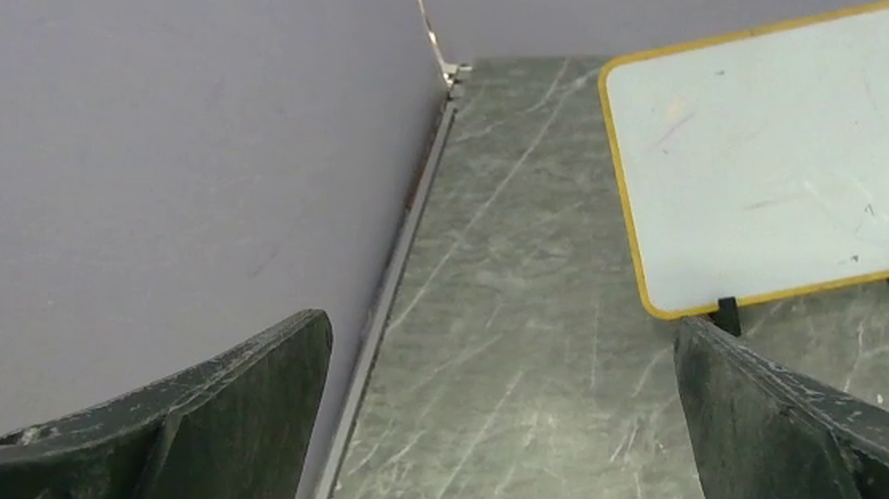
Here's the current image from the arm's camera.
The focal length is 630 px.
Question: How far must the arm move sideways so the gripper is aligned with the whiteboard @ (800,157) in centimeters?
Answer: right by 22.5

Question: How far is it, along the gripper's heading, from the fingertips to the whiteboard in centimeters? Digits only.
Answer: 28.9

